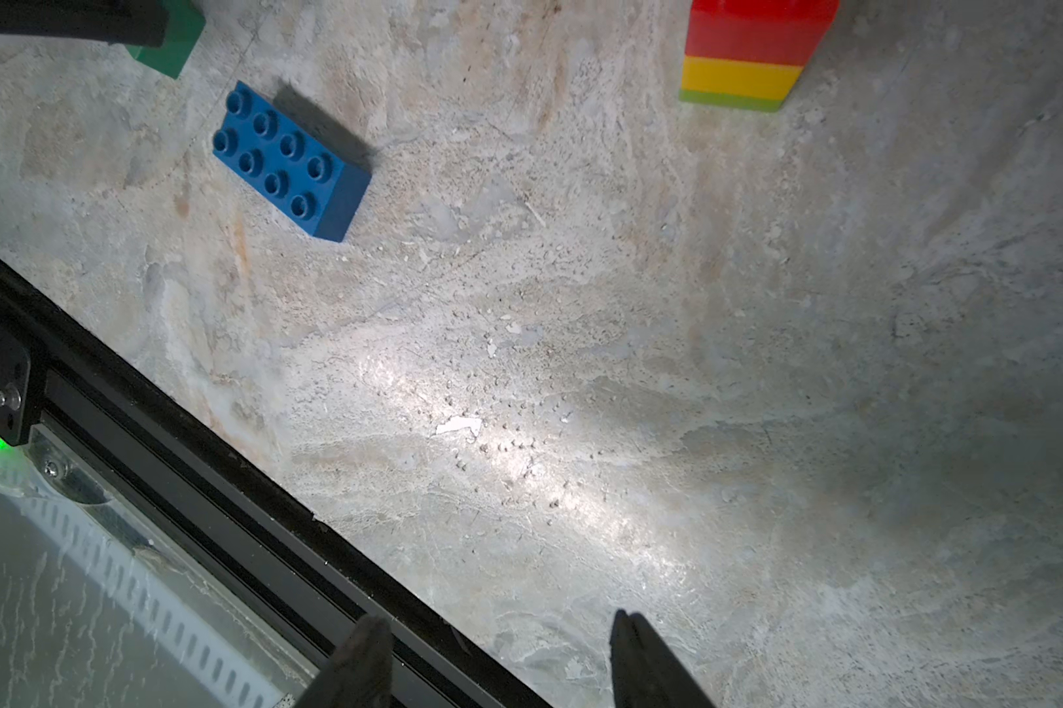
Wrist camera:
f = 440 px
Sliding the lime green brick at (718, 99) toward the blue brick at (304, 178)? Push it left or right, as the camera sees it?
left
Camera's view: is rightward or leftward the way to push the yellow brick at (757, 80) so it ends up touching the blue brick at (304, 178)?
leftward
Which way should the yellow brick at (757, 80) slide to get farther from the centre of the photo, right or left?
right
